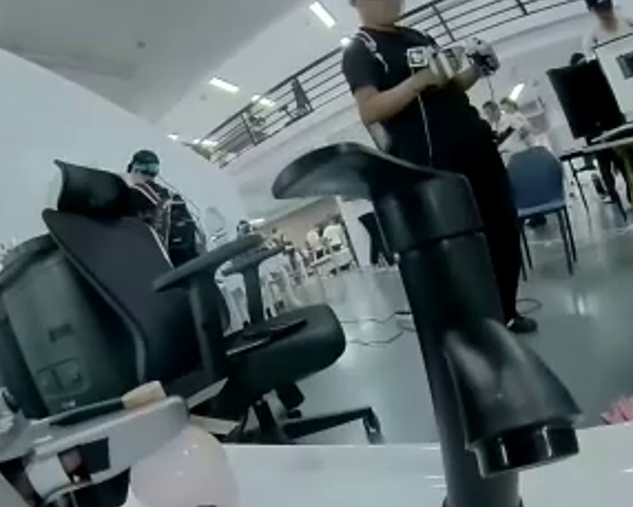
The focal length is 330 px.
Tell me the distance from the camera to point (308,417). (in centimetres) Number only.
=> 94.7
What is the depth value of point (98,324)? (in centimetres) Number only.
=> 88.0
At what distance from the camera does point (34,85) appear? (in centimetres) Number only.
=> 221.3
Straight-line distance, point (34,85) to point (54,466)? (in centimetres) Number only.
=> 343.2
between point (54,466) and point (200,474) which is further from camera
=> point (200,474)
Estimate how far from the lens point (111,435) is. (in centimetres) Number only.
=> 14.1
